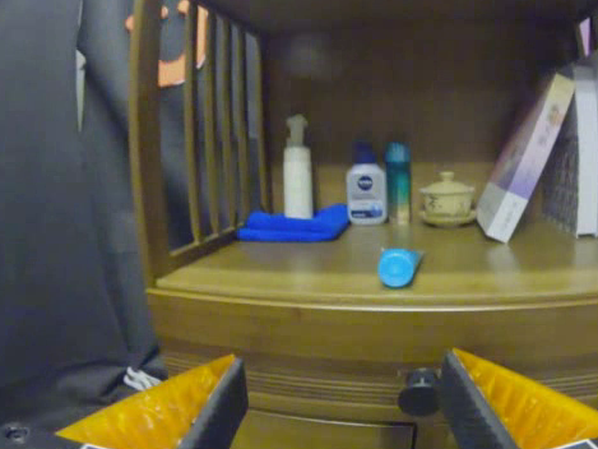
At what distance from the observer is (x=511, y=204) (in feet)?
1.433

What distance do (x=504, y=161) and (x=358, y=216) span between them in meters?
0.241

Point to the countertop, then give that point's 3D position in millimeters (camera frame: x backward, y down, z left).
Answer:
(536, 269), at (-346, 54, -226)

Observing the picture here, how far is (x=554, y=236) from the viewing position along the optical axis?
0.443 metres

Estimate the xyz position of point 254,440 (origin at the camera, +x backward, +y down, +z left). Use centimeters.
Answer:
(-38.8, 27.1, 5.5)

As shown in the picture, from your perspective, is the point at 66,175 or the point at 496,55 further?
the point at 66,175

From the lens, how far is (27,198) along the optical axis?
0.959 metres

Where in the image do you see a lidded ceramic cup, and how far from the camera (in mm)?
(448, 200), 543 mm

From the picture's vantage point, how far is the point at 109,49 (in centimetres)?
103.4

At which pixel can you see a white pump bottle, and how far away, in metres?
(297, 170), 0.639 metres

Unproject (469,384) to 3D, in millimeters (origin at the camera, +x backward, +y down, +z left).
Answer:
(-119, 63, -55)

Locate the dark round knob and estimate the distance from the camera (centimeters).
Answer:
(418, 392), 28.7 centimeters

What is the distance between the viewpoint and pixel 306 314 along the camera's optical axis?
339 mm

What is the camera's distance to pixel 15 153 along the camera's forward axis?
3.002 ft

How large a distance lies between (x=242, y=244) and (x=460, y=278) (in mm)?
295

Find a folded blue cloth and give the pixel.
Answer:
(293, 225)

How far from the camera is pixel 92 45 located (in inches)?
41.08

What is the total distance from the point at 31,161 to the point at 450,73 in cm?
107.5

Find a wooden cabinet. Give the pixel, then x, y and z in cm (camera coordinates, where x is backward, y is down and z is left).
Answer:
(421, 333), at (-31.1, 10.2, -9.6)

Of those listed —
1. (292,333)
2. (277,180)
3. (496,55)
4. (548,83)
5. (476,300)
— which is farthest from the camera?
(277,180)

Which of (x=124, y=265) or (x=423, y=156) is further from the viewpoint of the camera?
(x=124, y=265)

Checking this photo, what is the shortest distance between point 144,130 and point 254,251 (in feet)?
0.708

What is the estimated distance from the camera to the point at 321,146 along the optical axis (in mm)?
668
